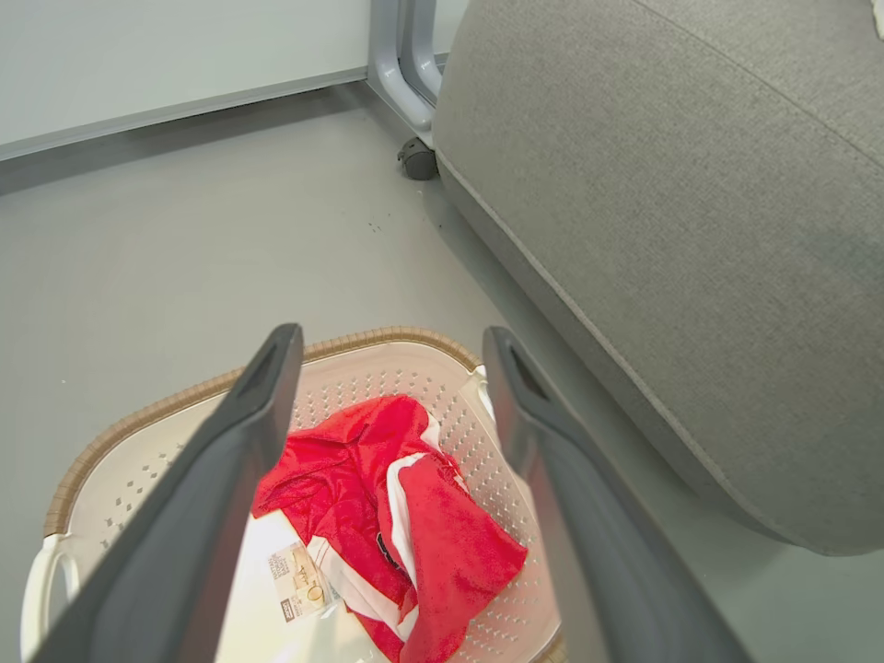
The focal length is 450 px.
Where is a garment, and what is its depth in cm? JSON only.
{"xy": [417, 558], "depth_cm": 30.4}
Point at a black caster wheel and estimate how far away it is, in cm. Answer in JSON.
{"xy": [417, 157], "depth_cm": 64.7}
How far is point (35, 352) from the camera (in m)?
0.471
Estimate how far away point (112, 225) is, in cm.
57.6
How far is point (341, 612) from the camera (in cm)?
36.4
